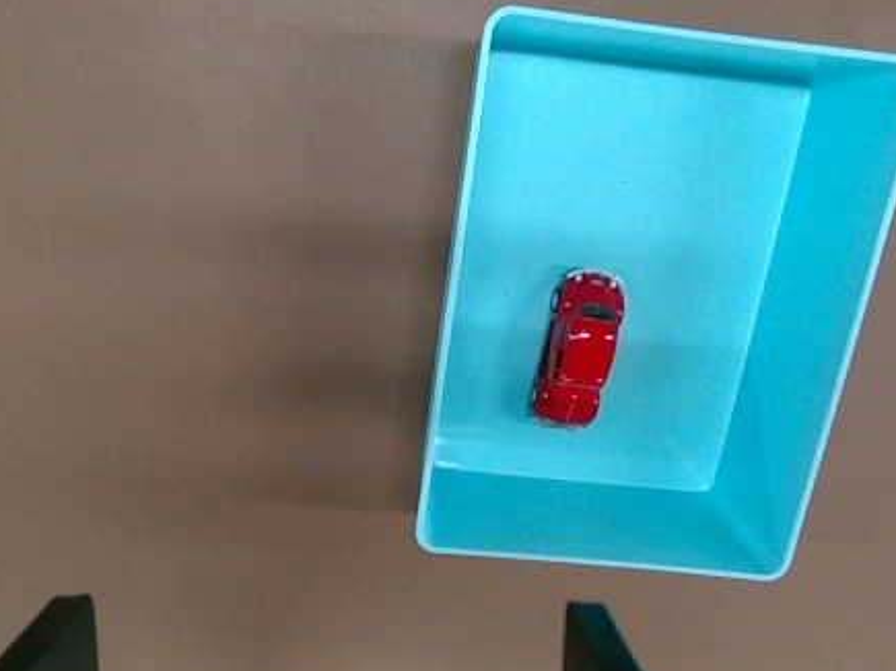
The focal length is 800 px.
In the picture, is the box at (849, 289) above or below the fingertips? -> Above.
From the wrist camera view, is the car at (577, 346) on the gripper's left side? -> No.
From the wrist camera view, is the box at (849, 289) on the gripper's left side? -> No.
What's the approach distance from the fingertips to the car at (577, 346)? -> Approx. 36.0 centimeters.
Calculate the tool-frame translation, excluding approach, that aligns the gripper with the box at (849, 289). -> 27.9 centimeters to the right / 5.0 centimeters up.
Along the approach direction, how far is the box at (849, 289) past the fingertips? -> Approx. 30.0 centimeters.
